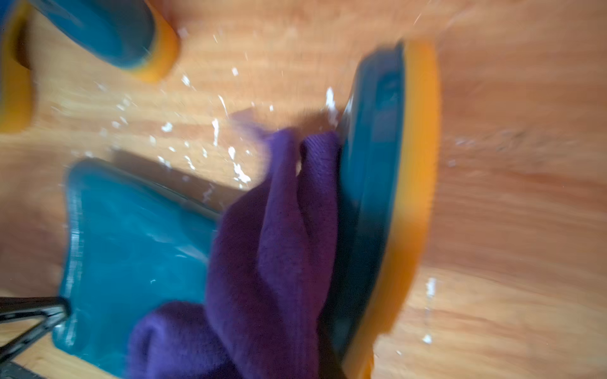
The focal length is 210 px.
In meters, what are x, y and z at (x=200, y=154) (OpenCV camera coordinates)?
(-0.090, -0.028, 0.195)

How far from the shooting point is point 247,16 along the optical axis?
0.188 m

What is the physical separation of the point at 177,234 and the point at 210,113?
10.3 cm

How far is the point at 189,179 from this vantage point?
7.78 inches

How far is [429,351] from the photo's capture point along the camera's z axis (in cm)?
14.9

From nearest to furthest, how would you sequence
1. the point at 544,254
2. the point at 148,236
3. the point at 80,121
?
the point at 544,254 → the point at 148,236 → the point at 80,121

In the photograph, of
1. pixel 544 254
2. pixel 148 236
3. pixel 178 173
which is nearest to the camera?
pixel 544 254

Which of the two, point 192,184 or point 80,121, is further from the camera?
point 80,121

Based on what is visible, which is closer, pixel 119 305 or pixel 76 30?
pixel 76 30

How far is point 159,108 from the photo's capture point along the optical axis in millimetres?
208

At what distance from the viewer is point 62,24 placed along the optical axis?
0.143 m

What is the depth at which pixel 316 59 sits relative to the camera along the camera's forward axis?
0.173 metres

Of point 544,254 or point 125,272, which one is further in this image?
point 125,272

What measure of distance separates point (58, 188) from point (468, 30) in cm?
41.2

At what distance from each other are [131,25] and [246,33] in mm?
85

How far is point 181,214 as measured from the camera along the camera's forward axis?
0.567 ft

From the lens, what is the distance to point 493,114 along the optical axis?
0.143 m

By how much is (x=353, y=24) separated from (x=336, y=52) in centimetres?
2.3

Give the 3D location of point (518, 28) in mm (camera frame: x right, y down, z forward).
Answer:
(147, -99, 141)

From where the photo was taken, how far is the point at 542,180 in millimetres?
136

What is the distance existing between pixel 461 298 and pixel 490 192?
0.070 m

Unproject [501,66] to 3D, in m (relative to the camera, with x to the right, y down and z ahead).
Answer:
(0.137, -0.076, 0.143)

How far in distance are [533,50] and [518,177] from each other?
0.255 feet
